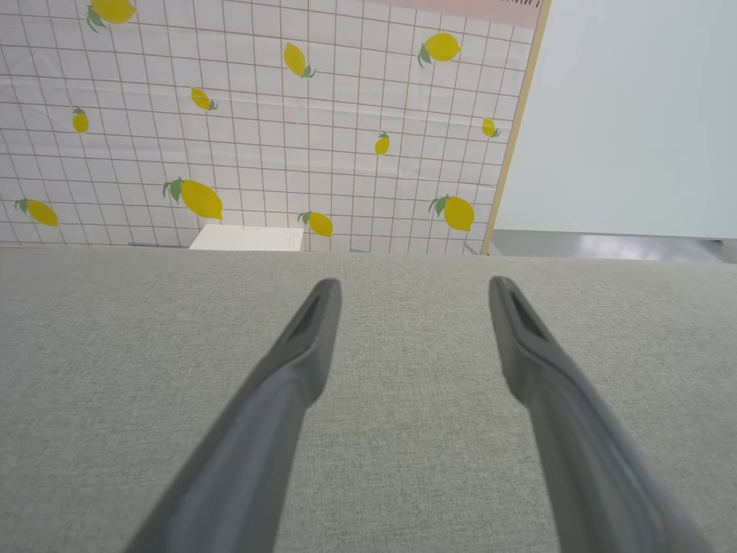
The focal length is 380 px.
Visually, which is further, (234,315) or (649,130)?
(649,130)

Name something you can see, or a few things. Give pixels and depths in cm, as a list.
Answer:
- lemon-print grid backdrop (216, 124): 74.9 cm

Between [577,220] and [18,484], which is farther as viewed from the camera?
[577,220]

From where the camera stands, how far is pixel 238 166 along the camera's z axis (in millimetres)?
800

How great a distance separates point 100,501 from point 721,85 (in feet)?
4.778

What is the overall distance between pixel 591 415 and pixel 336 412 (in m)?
0.178

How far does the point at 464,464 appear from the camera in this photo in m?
0.198

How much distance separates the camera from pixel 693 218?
1.144m

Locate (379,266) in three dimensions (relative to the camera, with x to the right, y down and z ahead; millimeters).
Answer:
(11, -10, 377)

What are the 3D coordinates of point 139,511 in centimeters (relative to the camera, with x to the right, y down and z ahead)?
(-10.2, 10.5, 17.3)

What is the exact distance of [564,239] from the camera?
3.822 ft

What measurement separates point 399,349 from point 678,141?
1223 mm

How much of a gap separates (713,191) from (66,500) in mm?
1595

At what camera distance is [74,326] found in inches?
10.77

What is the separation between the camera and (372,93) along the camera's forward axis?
0.735 m

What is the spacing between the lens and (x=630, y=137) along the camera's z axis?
97.5 centimetres

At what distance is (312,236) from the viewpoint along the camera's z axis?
0.906 meters

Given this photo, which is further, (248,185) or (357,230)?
(357,230)
